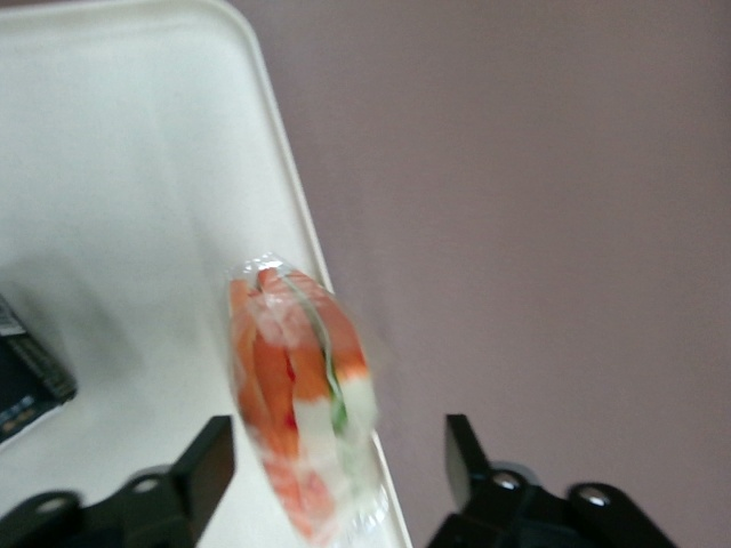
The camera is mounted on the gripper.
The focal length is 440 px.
The camera is separated from the point at <350, 50> by 27 cm.
The depth at the point at <78, 142> is 23 cm.
The distance from the camera to the point at <255, 235> is 25 cm.
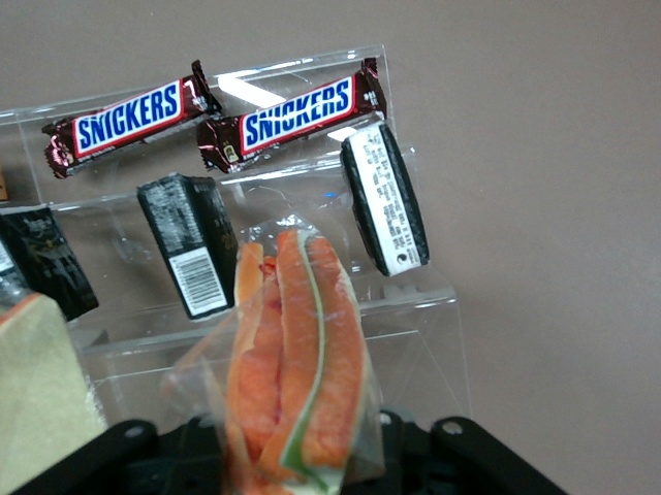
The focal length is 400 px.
The camera is separated from the point at <80, 200> by 33 cm.
The depth at the point at <639, 33> is 32 cm.
The distance from the camera to the point at <57, 103> is 33 cm.
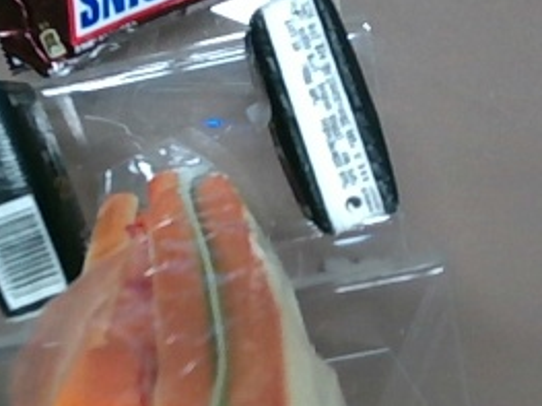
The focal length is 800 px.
The camera is separated from the point at <404, 145> by 39 cm.
The depth at the point at <250, 233> is 20 cm.
The distance from the camera to the point at <421, 374> is 40 cm.
